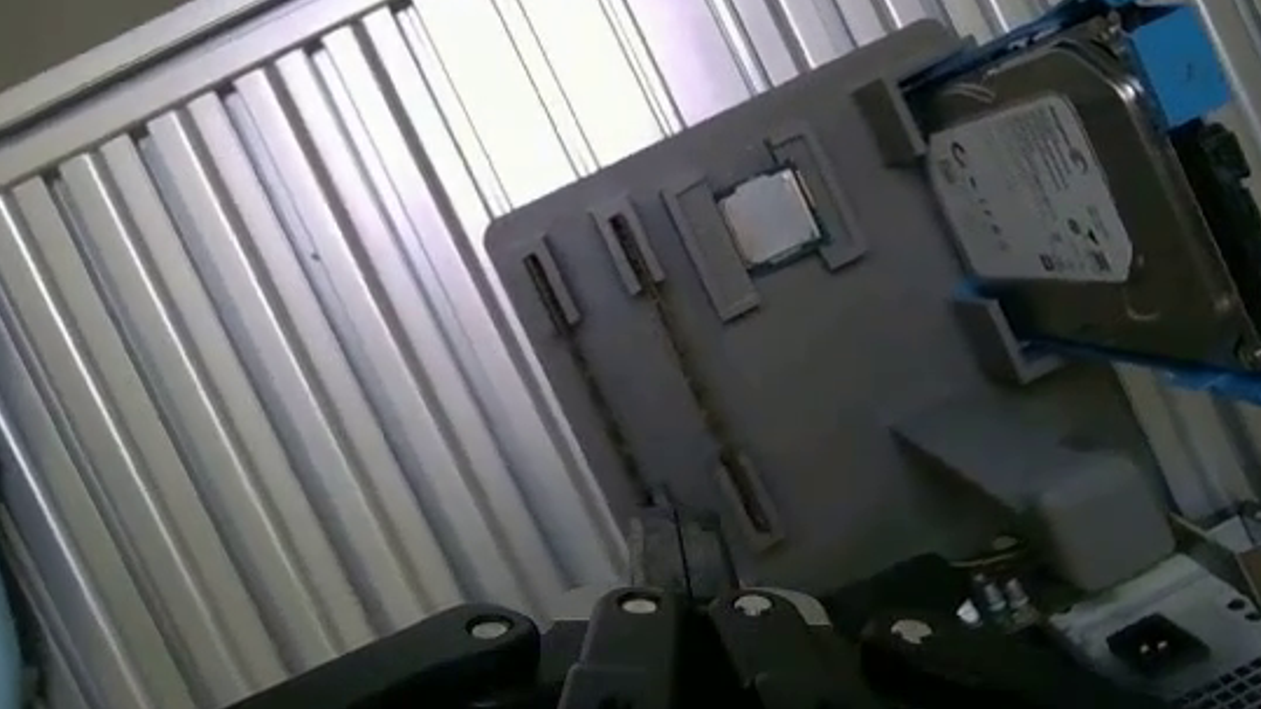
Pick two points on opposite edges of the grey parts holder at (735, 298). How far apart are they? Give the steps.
Physical size ≈ 16.8 cm
Edges: (585, 453), (962, 274)
Size in the image = √((962 − 585)² + (453 − 274)²) = 417 px
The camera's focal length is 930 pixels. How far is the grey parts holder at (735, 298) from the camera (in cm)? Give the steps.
Distance = focal length × physical size ÷ size in the image = 930 × 16.8 ÷ 417 = 37.5 cm
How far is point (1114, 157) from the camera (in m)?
0.244
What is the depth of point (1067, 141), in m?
0.261
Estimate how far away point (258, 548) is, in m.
0.378
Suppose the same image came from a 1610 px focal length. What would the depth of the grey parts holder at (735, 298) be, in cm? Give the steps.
Distance = focal length × physical size ÷ size in the image = 1610 × 16.8 ÷ 417 = 64.9 cm
